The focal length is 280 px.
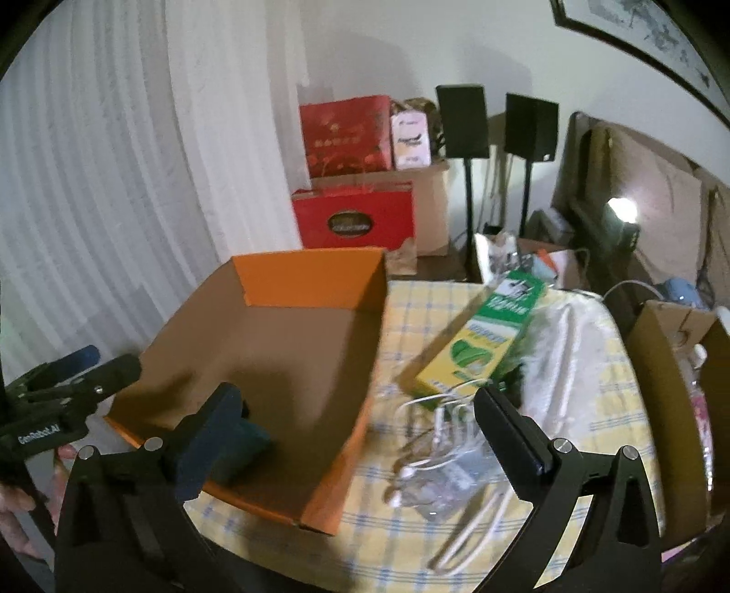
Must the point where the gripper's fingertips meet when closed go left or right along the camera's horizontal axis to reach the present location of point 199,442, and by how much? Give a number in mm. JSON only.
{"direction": "left", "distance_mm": 49}

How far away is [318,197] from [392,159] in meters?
0.24

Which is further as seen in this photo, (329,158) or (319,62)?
(319,62)

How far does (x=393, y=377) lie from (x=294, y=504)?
173 millimetres

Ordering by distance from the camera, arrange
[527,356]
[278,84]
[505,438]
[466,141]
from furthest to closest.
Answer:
1. [466,141]
2. [278,84]
3. [527,356]
4. [505,438]

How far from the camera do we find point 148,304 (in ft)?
1.33

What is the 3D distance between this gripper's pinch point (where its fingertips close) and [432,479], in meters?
0.13

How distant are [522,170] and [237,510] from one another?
49.30 inches

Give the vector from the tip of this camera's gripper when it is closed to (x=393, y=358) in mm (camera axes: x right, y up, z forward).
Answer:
(41, -31, 196)

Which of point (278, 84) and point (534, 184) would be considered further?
point (534, 184)

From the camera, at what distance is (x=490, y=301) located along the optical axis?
1.032ft

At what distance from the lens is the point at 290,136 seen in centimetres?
62.8

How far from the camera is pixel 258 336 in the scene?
0.38 m

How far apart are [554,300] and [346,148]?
0.59 m

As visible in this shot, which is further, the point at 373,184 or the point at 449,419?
the point at 373,184

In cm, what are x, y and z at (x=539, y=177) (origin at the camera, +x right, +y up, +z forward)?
(73.8, 50.6, 87.8)

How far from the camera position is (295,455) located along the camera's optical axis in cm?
24.0

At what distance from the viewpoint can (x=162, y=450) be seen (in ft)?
0.19

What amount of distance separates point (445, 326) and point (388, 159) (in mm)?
508

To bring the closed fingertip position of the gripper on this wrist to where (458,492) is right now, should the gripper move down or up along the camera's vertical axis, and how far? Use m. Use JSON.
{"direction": "down", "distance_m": 0.110}

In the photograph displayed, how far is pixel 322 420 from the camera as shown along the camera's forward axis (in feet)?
0.88

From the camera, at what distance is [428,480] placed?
0.18 metres

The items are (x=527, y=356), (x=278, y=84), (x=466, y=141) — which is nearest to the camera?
(x=527, y=356)

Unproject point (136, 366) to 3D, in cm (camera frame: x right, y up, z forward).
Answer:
(-14.0, -4.1, 13.4)

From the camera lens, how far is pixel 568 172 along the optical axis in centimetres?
78.0

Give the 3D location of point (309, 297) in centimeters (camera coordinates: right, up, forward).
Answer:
(-6.9, 0.6, 40.2)

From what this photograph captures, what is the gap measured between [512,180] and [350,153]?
27.54 inches
